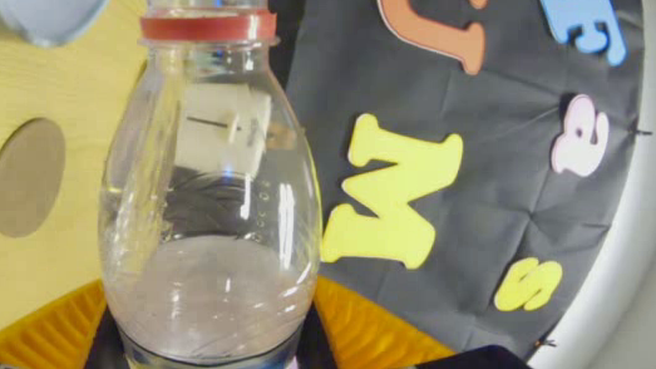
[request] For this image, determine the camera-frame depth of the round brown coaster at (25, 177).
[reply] Approx. 252mm.
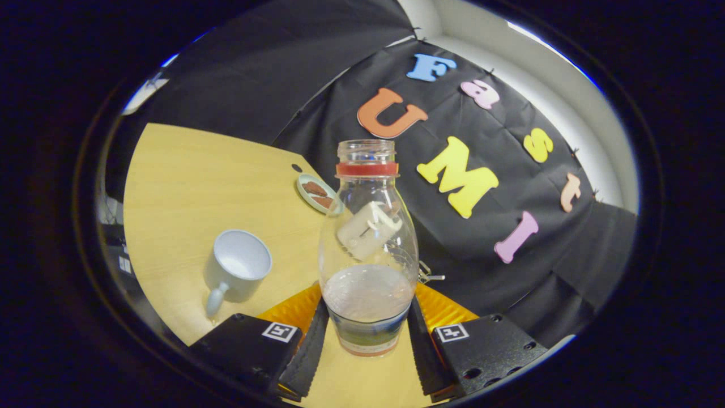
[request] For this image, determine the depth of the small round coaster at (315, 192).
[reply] Approx. 672mm.
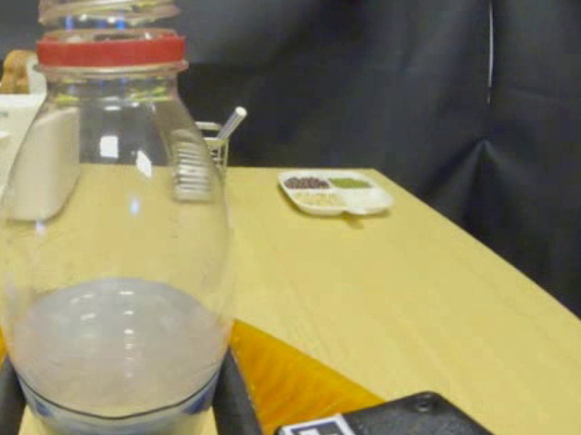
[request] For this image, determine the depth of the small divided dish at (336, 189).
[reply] Approx. 644mm.
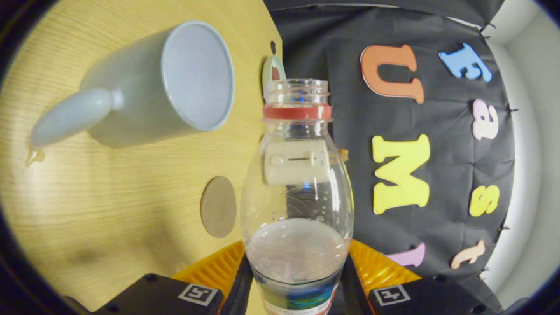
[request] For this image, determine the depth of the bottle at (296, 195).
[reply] Approx. 92mm.
